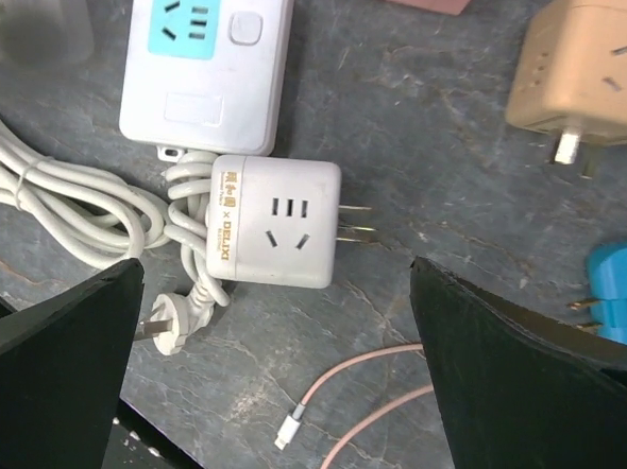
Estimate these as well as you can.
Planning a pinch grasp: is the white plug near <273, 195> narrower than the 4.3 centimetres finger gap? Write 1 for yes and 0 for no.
0
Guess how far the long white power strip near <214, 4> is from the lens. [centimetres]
22.4 centimetres
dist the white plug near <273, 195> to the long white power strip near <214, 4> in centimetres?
10.2 centimetres
